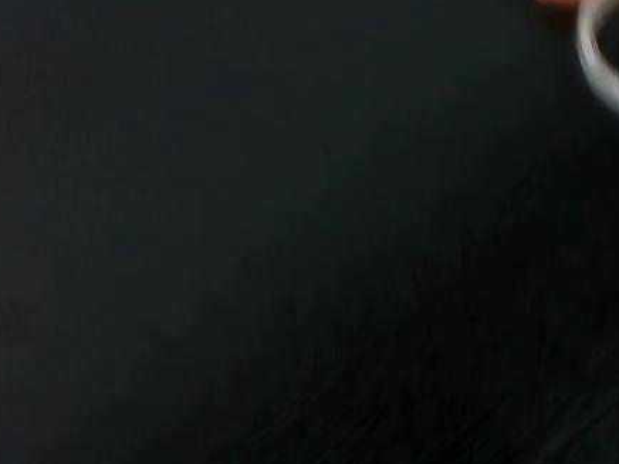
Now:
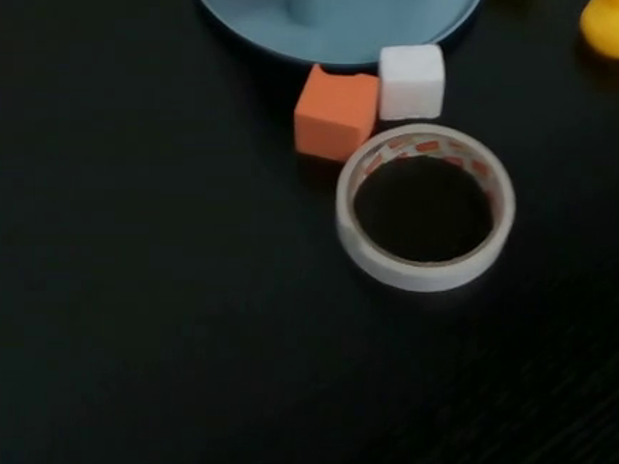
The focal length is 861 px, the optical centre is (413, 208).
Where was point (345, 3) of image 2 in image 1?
out of view
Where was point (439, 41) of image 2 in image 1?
out of view
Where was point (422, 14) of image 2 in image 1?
out of view
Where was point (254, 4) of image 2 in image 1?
out of view
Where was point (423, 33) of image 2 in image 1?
out of view
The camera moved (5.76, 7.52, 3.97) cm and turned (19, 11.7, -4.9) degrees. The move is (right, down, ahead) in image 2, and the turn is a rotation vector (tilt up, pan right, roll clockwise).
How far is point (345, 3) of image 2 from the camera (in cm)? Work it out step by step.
In image 1: out of view, so can't triangulate
Depth by eye: about 54.3 cm
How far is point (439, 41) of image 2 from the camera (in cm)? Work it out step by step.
In image 1: out of view, so can't triangulate
Depth by eye: about 53.4 cm
